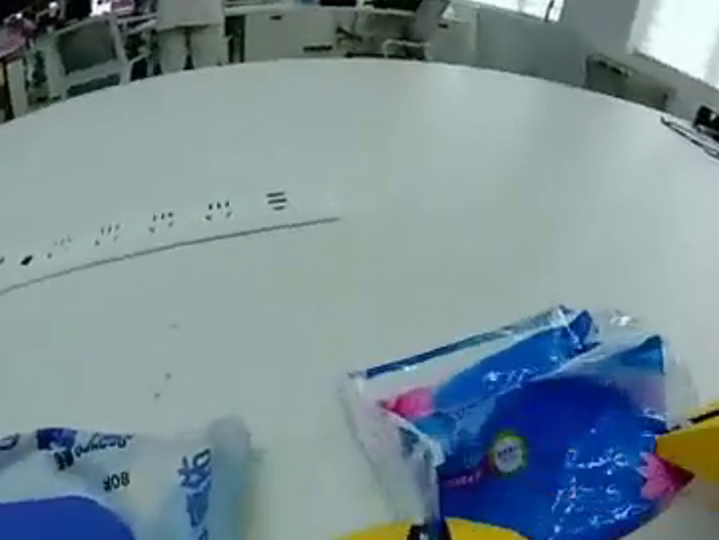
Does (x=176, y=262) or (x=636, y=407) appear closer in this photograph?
(x=636, y=407)

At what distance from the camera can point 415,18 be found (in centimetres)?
269.1

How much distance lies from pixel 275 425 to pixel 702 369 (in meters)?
0.25

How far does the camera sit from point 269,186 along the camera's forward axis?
312 mm

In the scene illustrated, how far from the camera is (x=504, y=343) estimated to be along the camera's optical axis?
0.635ft

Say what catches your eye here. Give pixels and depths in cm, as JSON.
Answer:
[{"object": "blue packet", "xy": [546, 431], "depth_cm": 14.0}, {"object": "white table", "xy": [457, 202], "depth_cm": 31.0}, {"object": "flush socket strip", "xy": [158, 232], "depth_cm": 26.2}]

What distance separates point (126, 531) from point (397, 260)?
0.20m

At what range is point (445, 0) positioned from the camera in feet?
7.97

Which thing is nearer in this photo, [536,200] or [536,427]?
[536,427]

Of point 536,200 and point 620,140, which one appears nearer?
point 536,200

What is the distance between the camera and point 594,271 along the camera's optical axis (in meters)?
0.26

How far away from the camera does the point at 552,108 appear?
0.63 m

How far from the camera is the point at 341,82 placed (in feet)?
1.92

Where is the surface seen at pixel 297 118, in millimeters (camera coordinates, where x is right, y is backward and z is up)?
(-71, -439, 167)

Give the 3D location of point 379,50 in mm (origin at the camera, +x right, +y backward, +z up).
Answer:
(86, -2877, 1665)

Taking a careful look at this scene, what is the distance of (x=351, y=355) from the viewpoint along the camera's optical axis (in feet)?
0.62

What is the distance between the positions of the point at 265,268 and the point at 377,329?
0.251 ft

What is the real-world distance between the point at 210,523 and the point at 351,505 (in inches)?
2.10
